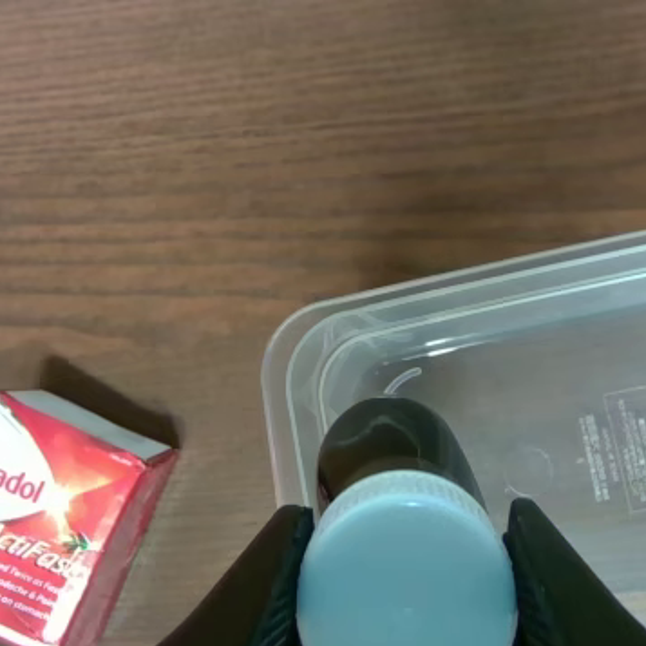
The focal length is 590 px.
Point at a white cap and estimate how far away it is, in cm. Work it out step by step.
Pixel: (406, 576)
Endpoints: (303, 560), (509, 560)
Span in pixels = 509 − 303 = 206 px
Actual span ≈ 2.8 cm
Depth = focal length × actual span / span in pixels = 590 × 2.8 / 206 = 8.0 cm
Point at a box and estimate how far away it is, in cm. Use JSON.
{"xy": [22, 567], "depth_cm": 21.6}
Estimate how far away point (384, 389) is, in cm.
25.0
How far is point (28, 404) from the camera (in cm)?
23.1
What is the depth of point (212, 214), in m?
0.268
